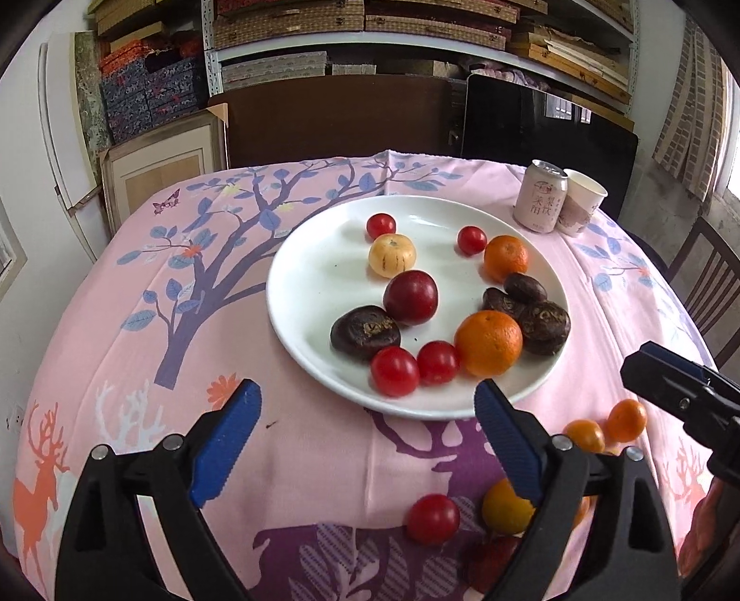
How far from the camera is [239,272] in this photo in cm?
27.0

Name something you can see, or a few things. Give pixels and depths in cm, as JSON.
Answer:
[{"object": "white plate", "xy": [315, 278], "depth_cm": 25.5}]

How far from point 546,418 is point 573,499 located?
0.518 feet

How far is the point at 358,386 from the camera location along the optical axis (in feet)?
0.583

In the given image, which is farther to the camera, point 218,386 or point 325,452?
point 218,386

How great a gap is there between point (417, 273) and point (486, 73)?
1.138 meters

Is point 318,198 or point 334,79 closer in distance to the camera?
point 318,198

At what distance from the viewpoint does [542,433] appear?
72 millimetres

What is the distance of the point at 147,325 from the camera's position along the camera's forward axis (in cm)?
22.1

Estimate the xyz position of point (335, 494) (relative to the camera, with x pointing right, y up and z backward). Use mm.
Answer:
(-20, -114, -142)

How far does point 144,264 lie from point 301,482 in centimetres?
31.5

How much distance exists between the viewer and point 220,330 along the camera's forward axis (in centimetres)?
22.2

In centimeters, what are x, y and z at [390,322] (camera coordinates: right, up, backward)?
(1.5, -1.6, -20.2)

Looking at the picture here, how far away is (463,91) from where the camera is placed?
823mm

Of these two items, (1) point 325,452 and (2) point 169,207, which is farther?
(2) point 169,207

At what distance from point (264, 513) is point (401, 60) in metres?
1.304

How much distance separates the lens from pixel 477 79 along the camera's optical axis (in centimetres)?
72.9

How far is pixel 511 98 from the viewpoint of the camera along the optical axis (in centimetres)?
75.4
